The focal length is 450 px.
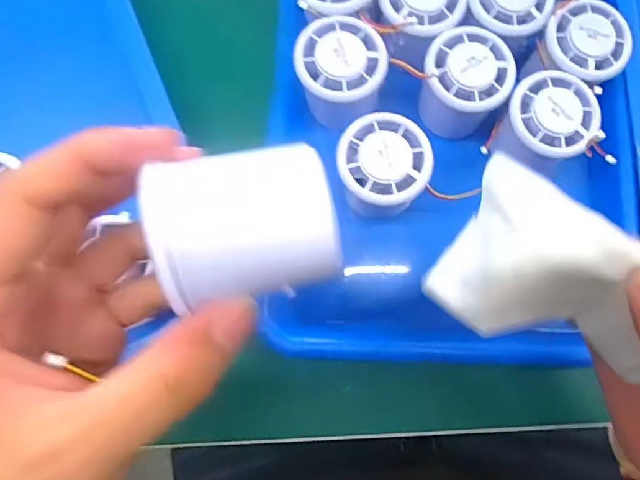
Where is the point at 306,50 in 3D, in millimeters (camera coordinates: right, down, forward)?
(-7, -117, 276)

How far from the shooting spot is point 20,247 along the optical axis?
0.490 ft

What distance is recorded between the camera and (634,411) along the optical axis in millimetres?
200

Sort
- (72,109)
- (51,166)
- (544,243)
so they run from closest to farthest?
(51,166) < (544,243) < (72,109)

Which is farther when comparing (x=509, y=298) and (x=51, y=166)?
(x=509, y=298)

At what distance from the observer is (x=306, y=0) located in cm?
27.7

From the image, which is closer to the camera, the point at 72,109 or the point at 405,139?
the point at 405,139

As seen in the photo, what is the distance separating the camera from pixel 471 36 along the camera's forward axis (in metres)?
0.270

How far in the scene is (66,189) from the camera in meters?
0.152

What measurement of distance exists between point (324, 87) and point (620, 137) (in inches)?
8.04

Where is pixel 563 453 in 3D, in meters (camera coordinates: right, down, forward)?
(0.210, 0.183, 0.359)

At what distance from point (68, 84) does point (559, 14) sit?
0.376 metres

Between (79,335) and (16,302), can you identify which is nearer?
(16,302)

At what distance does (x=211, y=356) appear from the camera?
0.149 meters

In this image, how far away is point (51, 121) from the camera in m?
0.400

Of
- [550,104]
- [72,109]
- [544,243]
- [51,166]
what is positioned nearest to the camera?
[51,166]

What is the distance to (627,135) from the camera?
0.279m

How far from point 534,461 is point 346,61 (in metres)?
0.342

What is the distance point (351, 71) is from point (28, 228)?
0.191 metres

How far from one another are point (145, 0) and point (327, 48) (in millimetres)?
173

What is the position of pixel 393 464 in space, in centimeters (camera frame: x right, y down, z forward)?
(6.0, 17.8, 35.1)

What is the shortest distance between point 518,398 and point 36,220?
288 mm

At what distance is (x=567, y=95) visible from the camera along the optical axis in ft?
0.837
